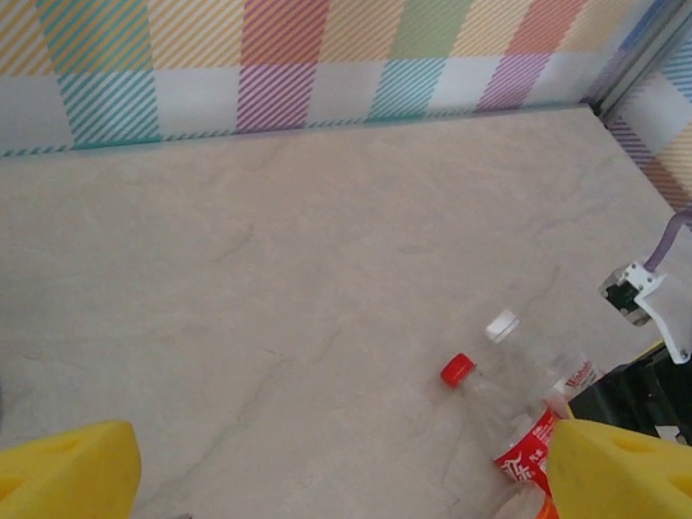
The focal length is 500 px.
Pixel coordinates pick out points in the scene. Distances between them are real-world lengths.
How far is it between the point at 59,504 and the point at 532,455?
15.67 inches

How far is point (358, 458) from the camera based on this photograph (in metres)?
0.411

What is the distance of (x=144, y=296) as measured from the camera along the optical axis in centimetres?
44.4

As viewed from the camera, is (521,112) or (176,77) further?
(521,112)

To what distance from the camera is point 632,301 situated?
1.213 ft

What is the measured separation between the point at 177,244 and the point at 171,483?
21.5 cm

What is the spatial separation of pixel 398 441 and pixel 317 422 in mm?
71

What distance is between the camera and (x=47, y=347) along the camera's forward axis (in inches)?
15.75

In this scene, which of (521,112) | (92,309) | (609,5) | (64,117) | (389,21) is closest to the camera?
(92,309)

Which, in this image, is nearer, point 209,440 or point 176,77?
point 209,440

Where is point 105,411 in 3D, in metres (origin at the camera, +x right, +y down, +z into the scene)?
(-0.188, 0.118, 0.385)

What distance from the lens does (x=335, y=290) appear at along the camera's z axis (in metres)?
0.493

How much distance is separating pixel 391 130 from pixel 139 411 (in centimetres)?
44.0

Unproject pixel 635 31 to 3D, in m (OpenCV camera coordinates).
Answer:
(0.414, -0.326, 0.713)

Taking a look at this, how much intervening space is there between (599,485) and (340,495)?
1.155 ft

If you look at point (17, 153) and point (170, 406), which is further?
point (17, 153)

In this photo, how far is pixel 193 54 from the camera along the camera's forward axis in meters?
0.492

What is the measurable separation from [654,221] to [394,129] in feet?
1.209

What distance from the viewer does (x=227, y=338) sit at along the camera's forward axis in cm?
44.1

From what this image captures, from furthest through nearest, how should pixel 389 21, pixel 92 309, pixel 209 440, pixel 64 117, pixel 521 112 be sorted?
pixel 521 112, pixel 389 21, pixel 64 117, pixel 92 309, pixel 209 440

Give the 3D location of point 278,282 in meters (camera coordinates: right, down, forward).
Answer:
(-0.065, 0.022, 0.483)

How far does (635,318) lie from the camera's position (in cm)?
37.5

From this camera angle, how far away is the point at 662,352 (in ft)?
1.210
